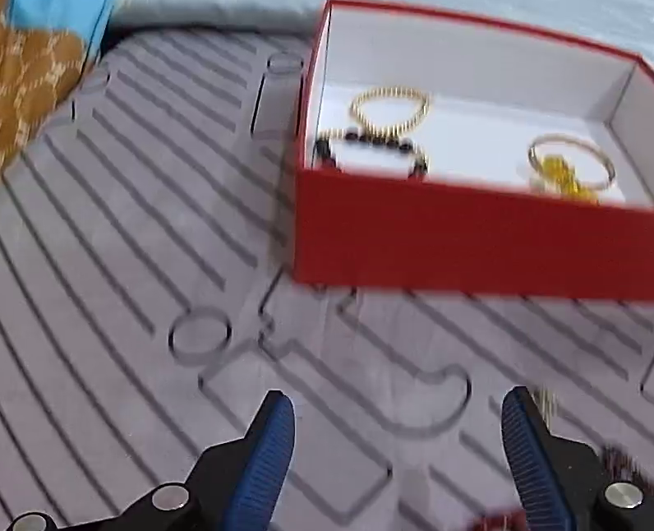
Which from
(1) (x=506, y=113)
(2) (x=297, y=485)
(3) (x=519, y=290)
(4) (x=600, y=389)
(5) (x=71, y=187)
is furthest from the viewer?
(1) (x=506, y=113)

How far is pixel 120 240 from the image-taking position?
22.9 centimetres

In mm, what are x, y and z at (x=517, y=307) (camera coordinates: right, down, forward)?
(86, 19, 218)

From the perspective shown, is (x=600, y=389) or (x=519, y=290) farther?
(x=519, y=290)

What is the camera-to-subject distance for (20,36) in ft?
1.071

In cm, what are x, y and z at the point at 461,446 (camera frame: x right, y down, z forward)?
(4.9, 6.8, 17.5)

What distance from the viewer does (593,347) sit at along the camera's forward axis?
205 mm

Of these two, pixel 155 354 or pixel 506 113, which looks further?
pixel 506 113

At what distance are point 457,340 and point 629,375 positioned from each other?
84 millimetres

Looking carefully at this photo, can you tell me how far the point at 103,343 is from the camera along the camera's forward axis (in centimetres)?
19.3

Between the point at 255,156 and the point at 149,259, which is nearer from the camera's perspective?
the point at 149,259

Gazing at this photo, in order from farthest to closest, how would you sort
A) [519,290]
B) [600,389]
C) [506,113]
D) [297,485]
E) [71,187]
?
[506,113] > [71,187] > [519,290] > [600,389] > [297,485]

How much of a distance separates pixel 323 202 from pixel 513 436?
108 mm

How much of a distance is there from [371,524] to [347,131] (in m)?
0.214

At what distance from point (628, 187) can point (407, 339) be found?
0.200 metres

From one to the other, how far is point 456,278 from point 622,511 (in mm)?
152

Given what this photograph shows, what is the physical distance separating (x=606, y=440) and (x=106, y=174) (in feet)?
0.911

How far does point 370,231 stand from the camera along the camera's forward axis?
0.627 feet

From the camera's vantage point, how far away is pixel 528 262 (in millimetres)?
200

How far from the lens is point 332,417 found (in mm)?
181

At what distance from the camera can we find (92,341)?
193 mm

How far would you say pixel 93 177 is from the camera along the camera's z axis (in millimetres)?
256

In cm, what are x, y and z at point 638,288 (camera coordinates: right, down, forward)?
(15.0, 1.1, 21.1)
